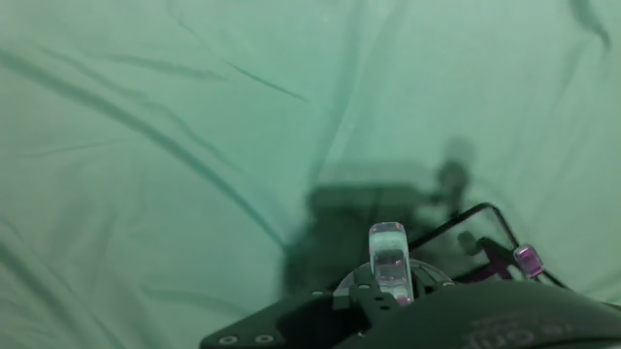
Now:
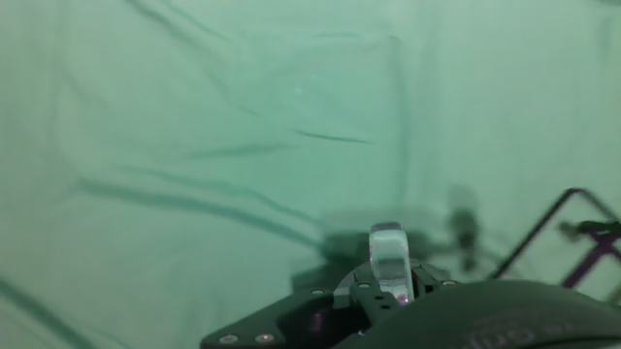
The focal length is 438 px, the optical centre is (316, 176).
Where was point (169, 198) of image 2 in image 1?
[85, 93]
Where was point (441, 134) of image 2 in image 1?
[378, 112]
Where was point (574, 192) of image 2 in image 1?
[487, 207]
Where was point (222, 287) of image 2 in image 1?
[118, 198]
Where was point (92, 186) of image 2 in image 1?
[10, 58]
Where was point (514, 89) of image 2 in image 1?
[463, 89]
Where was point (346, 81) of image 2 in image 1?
[298, 29]
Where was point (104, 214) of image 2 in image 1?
[15, 91]
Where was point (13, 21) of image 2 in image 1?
out of view
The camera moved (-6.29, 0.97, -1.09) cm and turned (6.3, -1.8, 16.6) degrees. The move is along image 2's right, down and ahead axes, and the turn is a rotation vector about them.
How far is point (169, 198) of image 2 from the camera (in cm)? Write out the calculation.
Same point in image 1: (85, 93)
Lens distortion: small
Without the rotation = (85, 93) rotated by (-6.3, 1.8, -16.6) degrees = (97, 208)
Shift in x = 97 − 169 = -72 px
Pixels from centre = 97 − 316 = -219 px
Depth = (focal length × move right − pixels from centre × move ahead) / shift = (438 × (-6.29) − (-219) × (-1.09)) / (-72) = (-2755.02 − 238.71) / (-72) = -2993.73 / (-72) = 41.6 cm
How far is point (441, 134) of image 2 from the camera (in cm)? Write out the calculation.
Same point in image 1: (378, 112)
Lens distortion: small
Without the rotation = (378, 112) rotated by (-6.3, 1.8, -16.6) degrees = (377, 143)
Shift in x = 377 − 441 = -64 px
Pixels from centre = 377 − 316 = 61 px
Depth = (focal length × move right − pixels from centre × move ahead) / shift = (438 × (-6.29) − 61 × (-1.09)) / (-64) = (-2755.02 − (-66.49)) / (-64) = -2688.53 / (-64) = 42.0 cm
